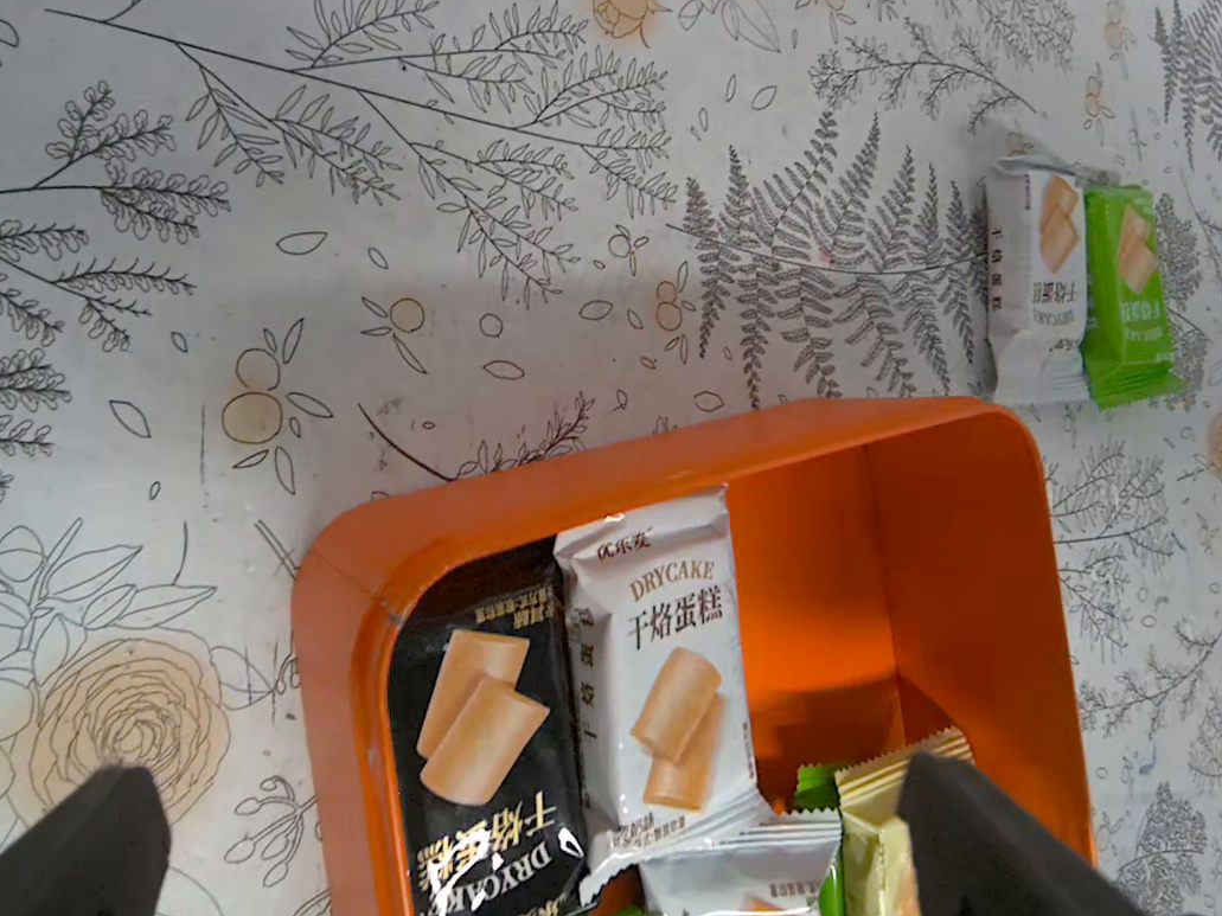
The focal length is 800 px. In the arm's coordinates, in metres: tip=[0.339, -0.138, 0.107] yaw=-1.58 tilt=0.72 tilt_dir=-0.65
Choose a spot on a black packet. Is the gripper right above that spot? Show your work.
Black packet: pixel (498, 854)
Going straight down, the gripper lands at: (407, 698)
Error right in the picture ≈ 0.029 m
Error up in the picture ≈ -0.041 m
Picture right, in the arm's axes = (cos(yaw), sin(yaw)) = (cos(-1.58), sin(-1.58)) = (-0.009, -1.000)
Picture up, in the arm's axes = (-sin(yaw), cos(yaw)) = (1.000, -0.009)
Move = error right × picture right + error up × picture up = 0.029 × (-0.009, -1.000) + (-0.041) × (1.000, -0.009) = (-0.041, -0.029) m
Target = tip + move = (0.339, -0.138) + (-0.041, -0.029) = (0.298, -0.167) m
Length of the move = √((-0.041)² + (-0.029)²) = 0.050 m
Lined up (within 0.02 m)? 0.050 ≥ 0.02, so no
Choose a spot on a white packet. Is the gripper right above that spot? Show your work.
White packet: pixel (648, 563)
Going straight down, the gripper lands at: (407, 698)
Error right in the picture ≈ 0.066 m
Error up in the picture ≈ 0.011 m
Picture right, in the arm's axes = (cos(yaw), sin(yaw)) = (cos(-1.58), sin(-1.58)) = (-0.009, -1.000)
Picture up, in the arm's axes = (-sin(yaw), cos(yaw)) = (1.000, -0.009)
Move = error right × picture right + error up × picture up = 0.066 × (-0.009, -1.000) + 0.011 × (1.000, -0.009) = (0.010, -0.066) m
Target = tip + move = (0.339, -0.138) + (0.010, -0.066) = (0.349, -0.204) m
Length of the move = √(0.010² + (-0.066)²) = 0.067 m
Lined up (within 0.02 m)? 0.067 ≥ 0.02, so no
